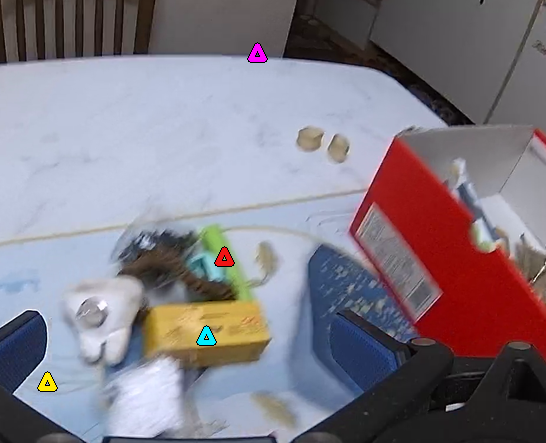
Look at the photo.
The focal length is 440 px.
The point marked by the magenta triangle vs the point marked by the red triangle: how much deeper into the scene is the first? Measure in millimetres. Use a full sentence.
From the viewpoint, the point marked by the magenta triangle is farther than the point marked by the red triangle by approximately 1102 mm.
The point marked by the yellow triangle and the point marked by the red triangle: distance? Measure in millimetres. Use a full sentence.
The point marked by the yellow triangle and the point marked by the red triangle are 155 mm apart.
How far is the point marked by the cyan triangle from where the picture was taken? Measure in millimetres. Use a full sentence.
The point marked by the cyan triangle has a depth from the camera of 258 mm.
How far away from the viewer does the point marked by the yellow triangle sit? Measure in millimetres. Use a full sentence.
The distance from the camera to the point marked by the yellow triangle is 234 mm.
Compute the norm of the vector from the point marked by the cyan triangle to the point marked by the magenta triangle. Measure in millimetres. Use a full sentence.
The Euclidean distance from the point marked by the cyan triangle to the point marked by the magenta triangle measures 1334 mm.
